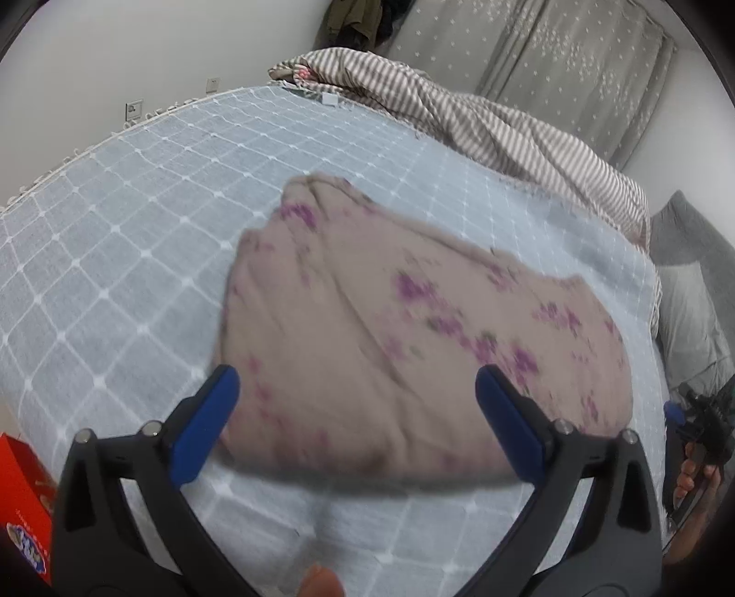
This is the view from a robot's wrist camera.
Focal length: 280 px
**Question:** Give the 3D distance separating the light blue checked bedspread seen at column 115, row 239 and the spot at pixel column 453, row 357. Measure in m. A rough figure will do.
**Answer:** Just about 0.35 m.

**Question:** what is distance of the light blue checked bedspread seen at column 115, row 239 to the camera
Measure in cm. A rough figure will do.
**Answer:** The camera is 23 cm from the light blue checked bedspread seen at column 115, row 239.

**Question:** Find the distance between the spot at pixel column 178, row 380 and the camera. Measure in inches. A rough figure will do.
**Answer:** About 7 in from the camera.

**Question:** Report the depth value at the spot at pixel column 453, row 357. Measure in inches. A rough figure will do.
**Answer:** 7 in or so.

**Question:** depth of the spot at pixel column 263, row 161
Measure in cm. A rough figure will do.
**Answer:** Its depth is about 39 cm.

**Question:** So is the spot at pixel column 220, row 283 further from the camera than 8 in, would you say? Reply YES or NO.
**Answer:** YES.

